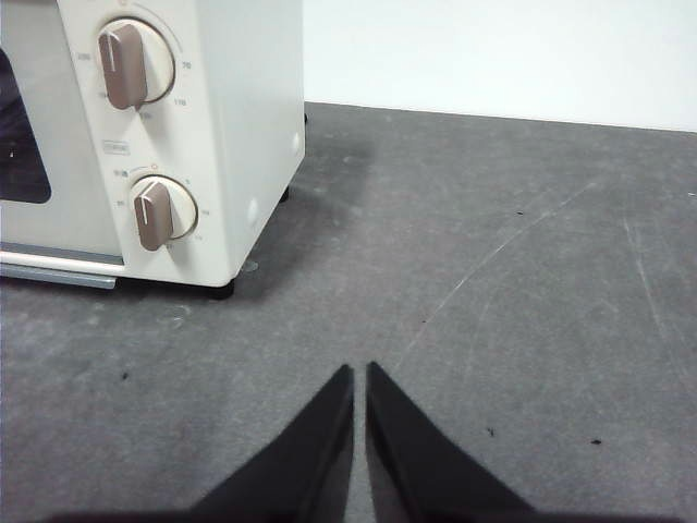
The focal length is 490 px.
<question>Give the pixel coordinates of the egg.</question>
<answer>I can't tell, because I don't see any egg.</answer>
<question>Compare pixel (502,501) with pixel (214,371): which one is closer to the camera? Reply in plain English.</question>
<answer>Pixel (502,501) is closer to the camera.</answer>
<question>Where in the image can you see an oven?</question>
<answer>(233,119)</answer>
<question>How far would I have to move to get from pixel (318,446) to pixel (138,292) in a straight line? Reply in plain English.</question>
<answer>They're about 11.0 inches apart.</answer>
